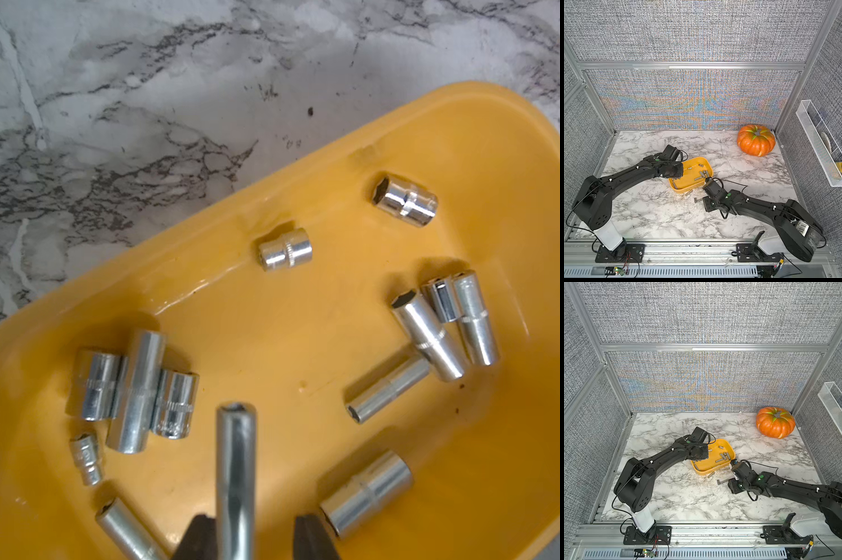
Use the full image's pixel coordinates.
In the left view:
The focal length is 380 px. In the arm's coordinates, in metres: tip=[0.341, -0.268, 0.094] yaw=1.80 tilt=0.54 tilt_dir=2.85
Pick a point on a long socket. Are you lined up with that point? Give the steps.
Long socket: at (235, 489)
Going straight down, the gripper lands at: (235, 509)
Offset right in the image ≈ 0.000 m
Offset up in the image ≈ 0.005 m
Image right, in the arm's axes = (cos(yaw), sin(yaw)) = (cos(1.80), sin(1.80)) = (-0.227, 0.974)
Image up, in the arm's axes = (-sin(yaw), cos(yaw)) = (-0.974, -0.227)
Move = offset right * image right + offset up * image up = 0.000 * (-0.227, 0.974) + 0.005 * (-0.974, -0.227) = (-0.005, -0.001) m
Target = tip + move = (0.341, -0.268) + (-0.005, -0.001) = (0.336, -0.269) m
Length of the move = sqrt((-0.005)^2 + (-0.001)^2) = 0.005 m
Lined up (within 0.02 m)? 0.005 < 0.02, so yes
